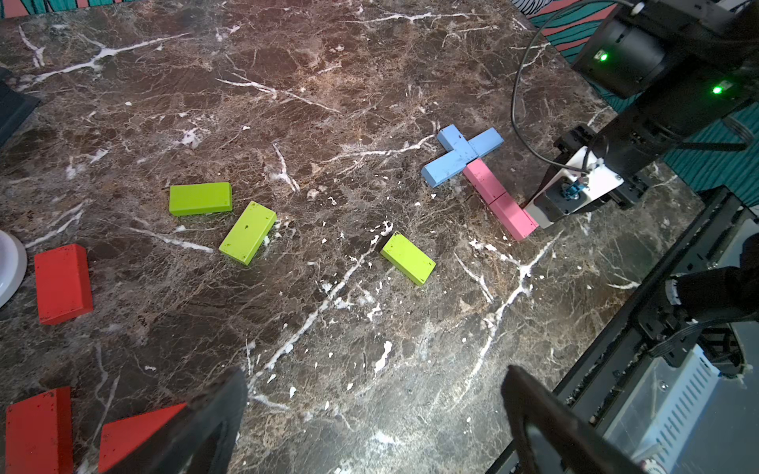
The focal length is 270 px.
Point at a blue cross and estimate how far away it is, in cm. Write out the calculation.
Location: (465, 152)
Opposite edges: (443, 128), (467, 164)
Size in the image = sqrt((467 - 443)**2 + (164 - 128)**2) = 43 px
Physical size ~ 6.2 cm
Depth = focal length * physical size / size in the image = 270 * 6.2 / 43 = 38.9 cm
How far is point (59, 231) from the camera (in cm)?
26.2
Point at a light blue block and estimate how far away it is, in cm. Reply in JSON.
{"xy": [488, 140], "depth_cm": 40.9}
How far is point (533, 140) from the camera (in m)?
0.451
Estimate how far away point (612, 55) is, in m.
0.229
